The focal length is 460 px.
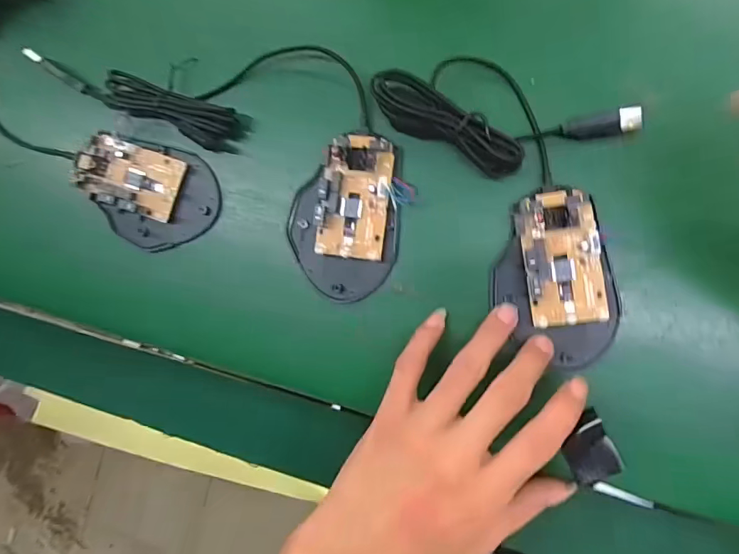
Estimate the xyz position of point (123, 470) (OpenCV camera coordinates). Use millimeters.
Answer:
(-600, 475, 1206)

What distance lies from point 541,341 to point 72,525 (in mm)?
1417

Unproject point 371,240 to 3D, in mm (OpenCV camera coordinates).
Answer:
(2, -24, 297)

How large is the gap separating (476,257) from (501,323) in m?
0.055

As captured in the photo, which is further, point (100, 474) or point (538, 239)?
point (100, 474)

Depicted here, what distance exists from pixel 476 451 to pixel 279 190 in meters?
0.205

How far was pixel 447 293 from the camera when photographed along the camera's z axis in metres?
0.305

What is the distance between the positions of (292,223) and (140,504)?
46.96 inches

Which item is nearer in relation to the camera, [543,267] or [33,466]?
[543,267]

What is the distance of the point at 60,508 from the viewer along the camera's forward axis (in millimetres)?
1222

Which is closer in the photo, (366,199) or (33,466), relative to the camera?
(366,199)

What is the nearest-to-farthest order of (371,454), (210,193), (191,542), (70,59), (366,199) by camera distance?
(371,454), (366,199), (210,193), (70,59), (191,542)

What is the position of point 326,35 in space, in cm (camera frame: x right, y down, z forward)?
(-5.9, -34.3, 65.6)

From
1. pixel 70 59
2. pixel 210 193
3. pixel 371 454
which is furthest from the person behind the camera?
pixel 70 59

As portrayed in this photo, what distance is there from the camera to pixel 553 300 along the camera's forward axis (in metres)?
0.273

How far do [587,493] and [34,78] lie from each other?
504 mm

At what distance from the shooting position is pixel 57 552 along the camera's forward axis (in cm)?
125.2

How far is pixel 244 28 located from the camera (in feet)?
1.855

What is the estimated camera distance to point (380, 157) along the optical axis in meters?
0.293

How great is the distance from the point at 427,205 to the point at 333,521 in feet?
0.630

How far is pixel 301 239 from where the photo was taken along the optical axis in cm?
31.2

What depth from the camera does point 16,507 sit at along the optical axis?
1356 millimetres

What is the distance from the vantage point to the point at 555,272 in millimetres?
273
